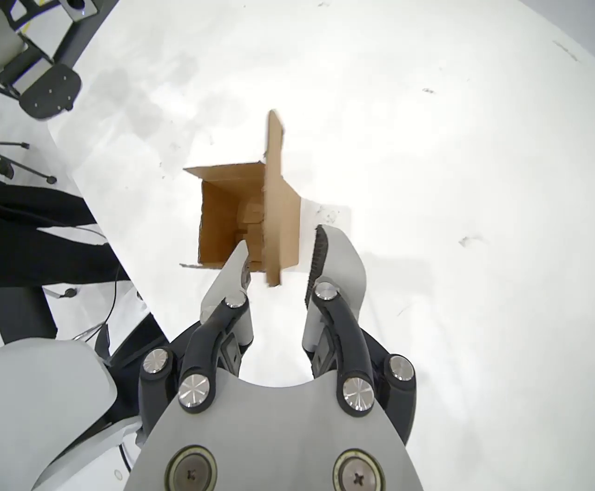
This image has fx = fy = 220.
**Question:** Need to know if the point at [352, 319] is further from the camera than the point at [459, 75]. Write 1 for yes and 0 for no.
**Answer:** 0

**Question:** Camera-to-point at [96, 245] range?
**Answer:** 84.4 cm

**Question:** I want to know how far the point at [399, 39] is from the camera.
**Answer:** 23.2 cm

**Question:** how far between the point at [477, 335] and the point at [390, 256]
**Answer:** 10.9 cm

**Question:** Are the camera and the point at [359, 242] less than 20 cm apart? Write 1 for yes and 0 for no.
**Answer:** 0

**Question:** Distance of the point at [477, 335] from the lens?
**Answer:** 20.4 cm

